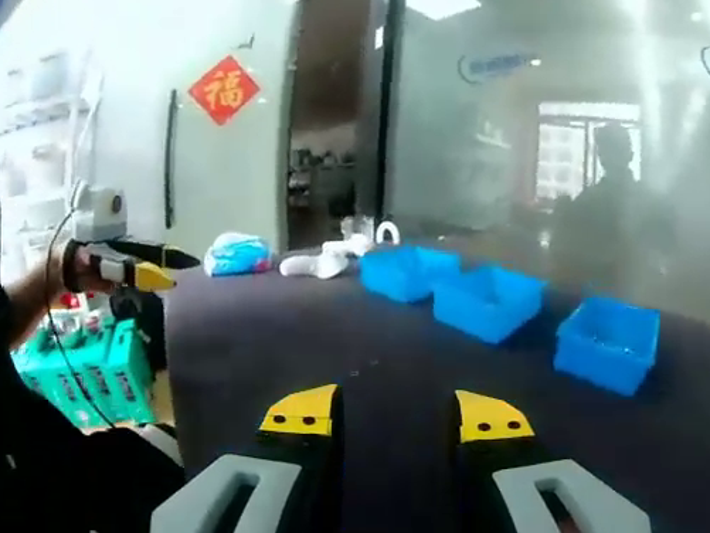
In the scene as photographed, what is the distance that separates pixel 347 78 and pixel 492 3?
796 millimetres

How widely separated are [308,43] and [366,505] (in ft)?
6.37

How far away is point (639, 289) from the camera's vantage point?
0.40 metres

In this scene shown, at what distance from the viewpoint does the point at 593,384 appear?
0.750 feet

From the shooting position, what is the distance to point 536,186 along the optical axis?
1.861 ft

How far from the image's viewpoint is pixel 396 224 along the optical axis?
987mm

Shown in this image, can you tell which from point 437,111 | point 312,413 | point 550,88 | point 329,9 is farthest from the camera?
point 329,9

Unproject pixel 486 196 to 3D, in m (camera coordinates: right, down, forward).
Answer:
(0.326, -0.176, 0.686)

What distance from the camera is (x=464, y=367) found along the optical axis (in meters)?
0.30

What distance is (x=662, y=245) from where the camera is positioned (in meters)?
0.34

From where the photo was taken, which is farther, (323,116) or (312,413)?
(323,116)

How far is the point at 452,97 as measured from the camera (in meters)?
0.70

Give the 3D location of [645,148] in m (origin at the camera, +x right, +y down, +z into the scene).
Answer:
(0.545, -0.226, 0.336)

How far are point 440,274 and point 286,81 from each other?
1.64m

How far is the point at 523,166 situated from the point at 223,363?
0.69 meters

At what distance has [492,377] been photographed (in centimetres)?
27.5

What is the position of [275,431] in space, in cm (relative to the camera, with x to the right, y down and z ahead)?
(-2.5, 4.8, 7.7)

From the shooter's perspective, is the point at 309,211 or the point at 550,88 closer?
the point at 550,88

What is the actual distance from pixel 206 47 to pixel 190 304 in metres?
1.67

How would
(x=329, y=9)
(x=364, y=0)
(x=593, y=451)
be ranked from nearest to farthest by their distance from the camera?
(x=593, y=451) → (x=364, y=0) → (x=329, y=9)

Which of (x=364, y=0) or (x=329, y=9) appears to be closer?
(x=364, y=0)

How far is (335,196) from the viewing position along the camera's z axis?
157.7 cm

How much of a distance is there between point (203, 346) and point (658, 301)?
78.1 centimetres
